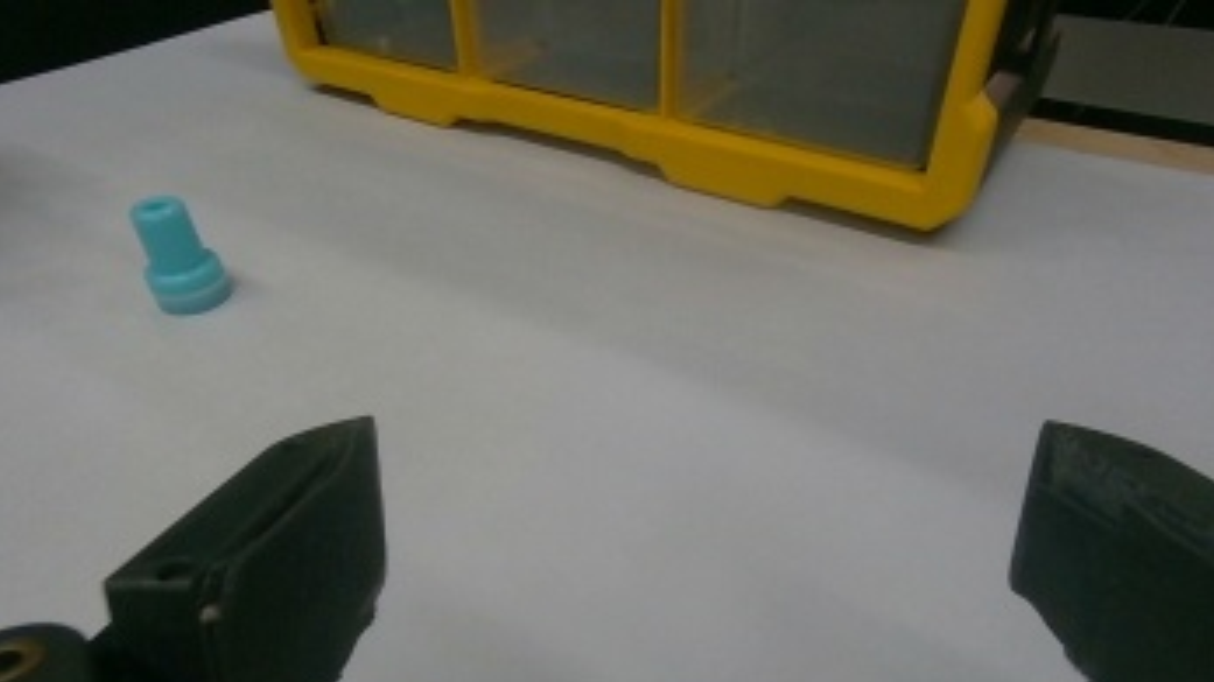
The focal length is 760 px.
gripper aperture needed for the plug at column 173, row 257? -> 2.4 centimeters.
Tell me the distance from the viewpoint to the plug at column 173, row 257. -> 26.6 centimeters.
